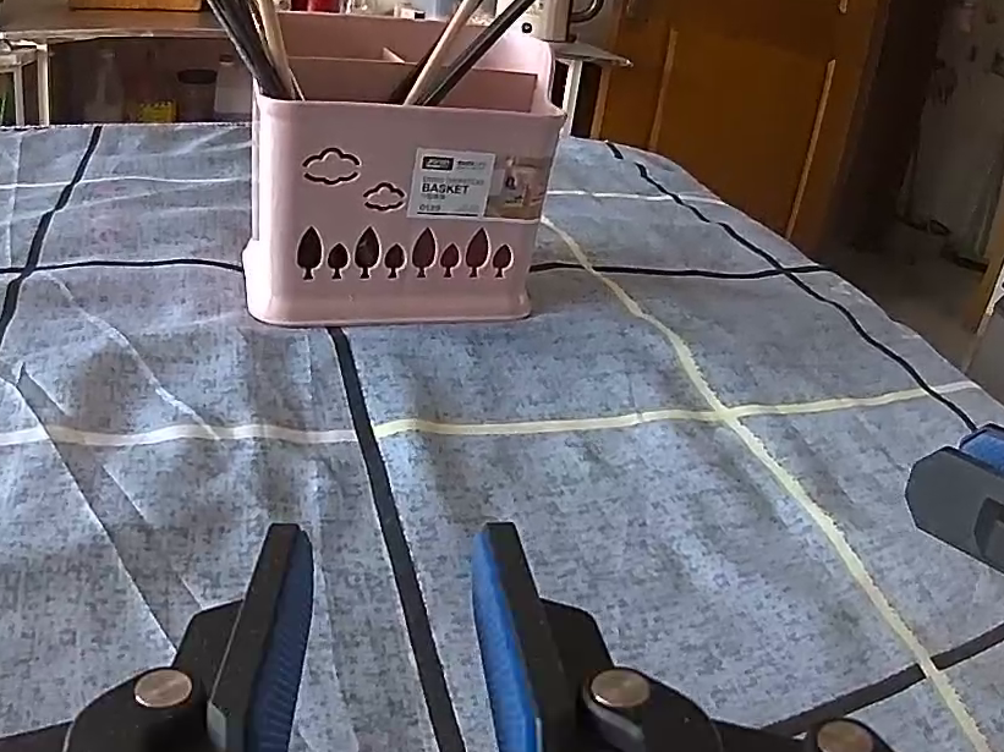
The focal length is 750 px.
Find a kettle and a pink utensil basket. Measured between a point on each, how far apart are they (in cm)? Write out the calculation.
Kettle: at (560, 11), depth: about 131.0 cm
Pink utensil basket: at (383, 215), depth: about 35.1 cm
Difference across the image: about 66.5 cm
Depth difference = 131.0 - 35.1 = 95.9 cm
Total distance = sqrt(difference across the image^2 + depth difference^2) = sqrt(66.5^2 + 95.9^2) = 116.7 cm
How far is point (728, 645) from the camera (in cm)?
21.2
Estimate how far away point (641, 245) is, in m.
0.50
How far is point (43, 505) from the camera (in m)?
0.23
